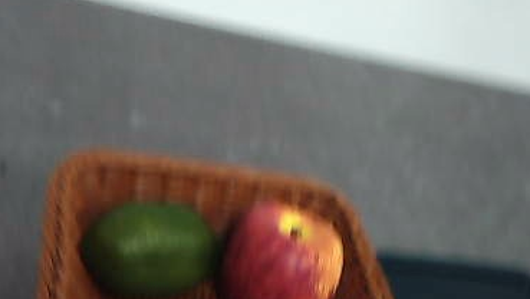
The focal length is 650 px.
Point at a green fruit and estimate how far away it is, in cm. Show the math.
Location: (144, 250)
Endpoints: (82, 250), (216, 250)
Size in pixels = 216 − 82 = 134 px
Physical size ≈ 7.7 cm
Depth = focal length × physical size ÷ size in pixels = 650 × 7.7 ÷ 134 = 37.4 cm
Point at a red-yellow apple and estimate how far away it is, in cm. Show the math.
Location: (285, 253)
Endpoints: (227, 248), (335, 289)
Size in pixels = √((335 − 227)² + (289 − 248)²) = 116 px
Physical size ≈ 6.7 cm
Depth = focal length × physical size ÷ size in pixels = 650 × 6.7 ÷ 116 = 37.5 cm
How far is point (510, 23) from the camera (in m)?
0.79
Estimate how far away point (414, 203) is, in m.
0.58
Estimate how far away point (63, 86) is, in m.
0.55
